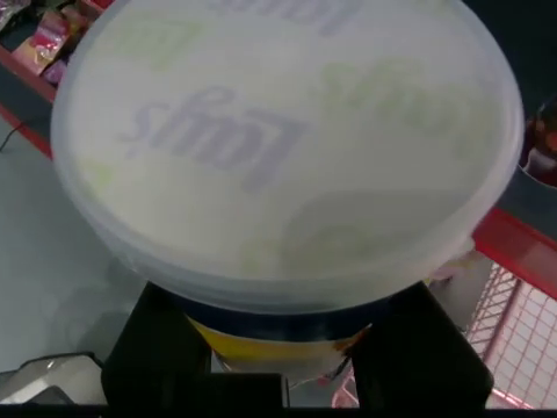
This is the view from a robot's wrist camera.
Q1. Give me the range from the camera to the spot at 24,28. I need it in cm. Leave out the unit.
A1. 90.3

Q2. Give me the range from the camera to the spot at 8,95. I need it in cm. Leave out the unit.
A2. 124.4

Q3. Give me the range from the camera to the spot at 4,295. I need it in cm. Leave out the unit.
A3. 110.8

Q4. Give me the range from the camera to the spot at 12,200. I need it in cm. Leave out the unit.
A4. 122.0

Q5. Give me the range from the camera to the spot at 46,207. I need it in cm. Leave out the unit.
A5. 121.5

